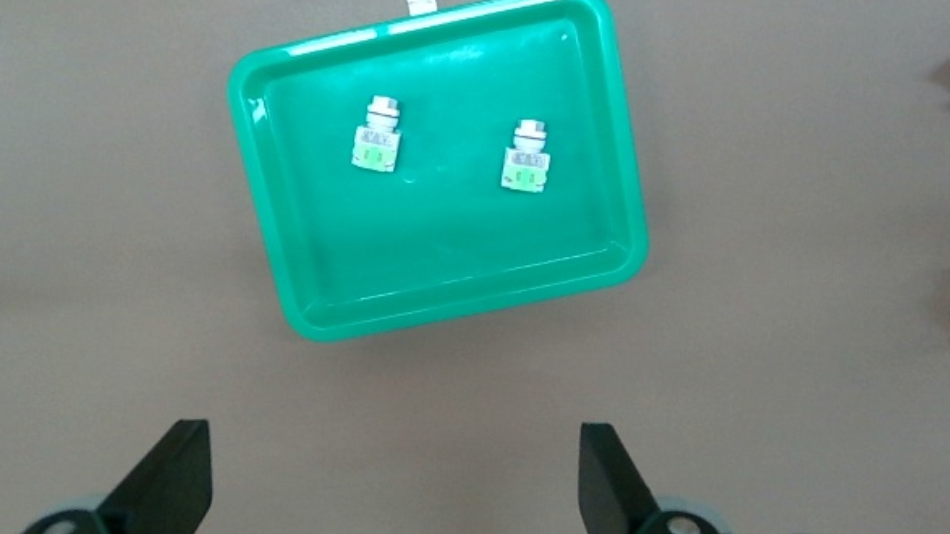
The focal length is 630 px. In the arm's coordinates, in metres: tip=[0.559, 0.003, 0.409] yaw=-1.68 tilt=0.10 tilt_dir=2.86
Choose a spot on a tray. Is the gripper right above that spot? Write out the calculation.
Tray: pixel (449, 241)
Going straight down, the gripper lands at: (433, 184)
Offset right in the image ~ 0.013 m
Offset up in the image ~ -0.054 m
Image right, in the arm's axes = (cos(yaw), sin(yaw)) = (cos(-1.68), sin(-1.68)) = (-0.109, -0.994)
Image up, in the arm's axes = (-sin(yaw), cos(yaw)) = (0.994, -0.109)
Move = offset right * image right + offset up * image up = 0.013 * (-0.109, -0.994) + (-0.054) * (0.994, -0.109) = (-0.055, -0.007) m
New position = tip + move = (0.559, 0.003) + (-0.055, -0.007) = (0.504, -0.004) m
Distance to move = sqrt((-0.055)**2 + (-0.007)**2) = 0.055 m
Lined up (within 0.02 m)? 0.055 >= 0.02, so no
